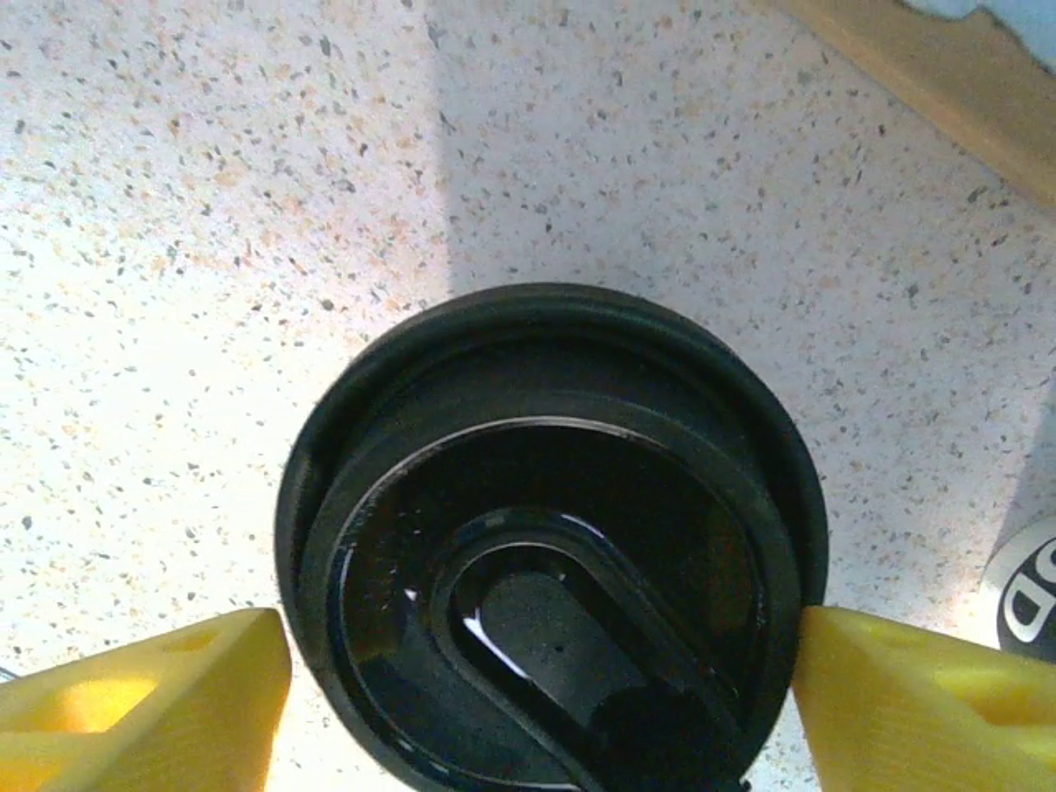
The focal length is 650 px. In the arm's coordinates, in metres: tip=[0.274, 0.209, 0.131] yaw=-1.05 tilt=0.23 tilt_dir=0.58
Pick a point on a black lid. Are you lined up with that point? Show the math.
Black lid: pixel (551, 543)
Going straight down, the gripper lands at: (540, 642)
Error right in the picture ≈ 0.001 m
Error up in the picture ≈ 0.022 m
Picture right, in the arm's axes = (cos(yaw), sin(yaw)) = (cos(-1.05), sin(-1.05)) = (0.498, -0.867)
Picture up, in the arm's axes = (-sin(yaw), cos(yaw)) = (0.867, 0.498)
Move = error right · picture right + error up · picture up = 0.001 · (0.498, -0.867) + 0.022 · (0.867, 0.498) = (0.020, 0.010) m
Goal = tip + move = (0.274, 0.209) + (0.020, 0.010) = (0.294, 0.219) m
Distance to move = √(0.020² + 0.010²) = 0.022 m
Lined up (within 0.02 m)? 0.022 ≥ 0.02, so no
